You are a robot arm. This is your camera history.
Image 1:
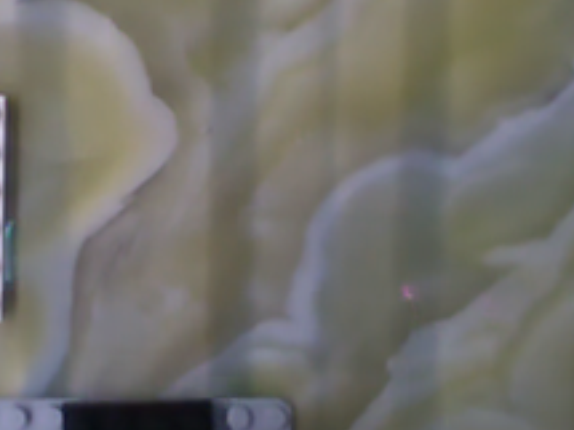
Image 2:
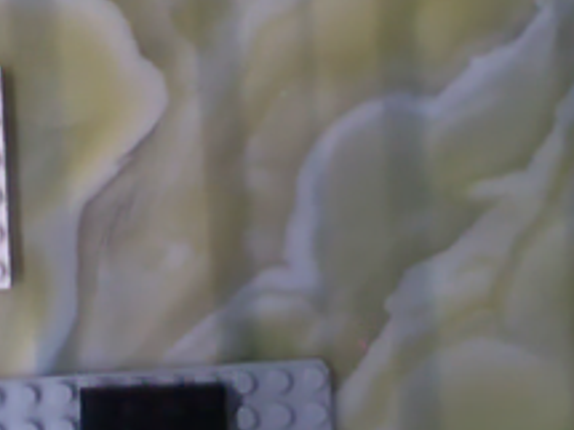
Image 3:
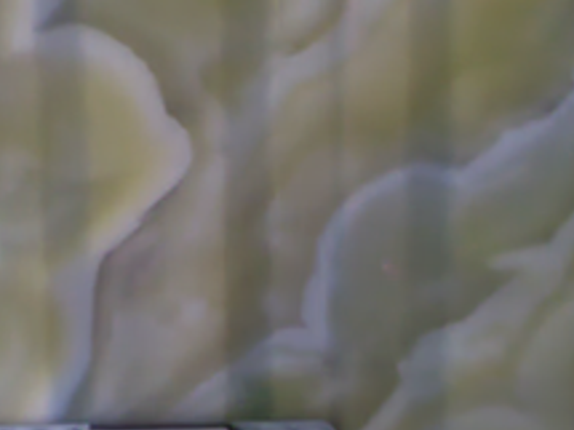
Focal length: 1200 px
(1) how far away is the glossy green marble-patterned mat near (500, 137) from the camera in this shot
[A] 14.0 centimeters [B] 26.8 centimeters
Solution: [B]
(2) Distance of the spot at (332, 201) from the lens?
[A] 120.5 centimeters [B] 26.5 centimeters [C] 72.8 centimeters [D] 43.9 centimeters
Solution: [B]
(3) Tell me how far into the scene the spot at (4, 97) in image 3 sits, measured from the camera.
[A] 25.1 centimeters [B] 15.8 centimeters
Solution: [A]
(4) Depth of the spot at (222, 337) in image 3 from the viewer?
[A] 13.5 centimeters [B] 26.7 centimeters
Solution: [B]
